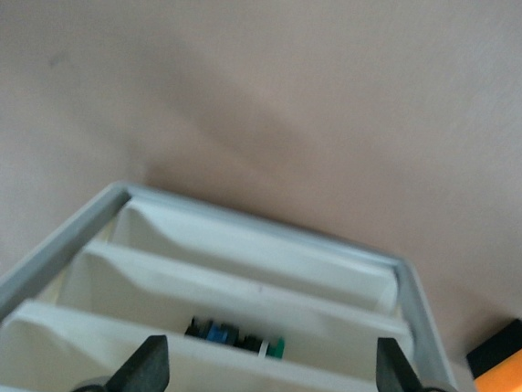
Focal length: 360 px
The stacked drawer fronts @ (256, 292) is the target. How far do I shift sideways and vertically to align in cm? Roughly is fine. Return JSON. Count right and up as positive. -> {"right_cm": -2, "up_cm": 0}
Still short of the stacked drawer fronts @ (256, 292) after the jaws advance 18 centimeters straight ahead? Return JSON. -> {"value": false}
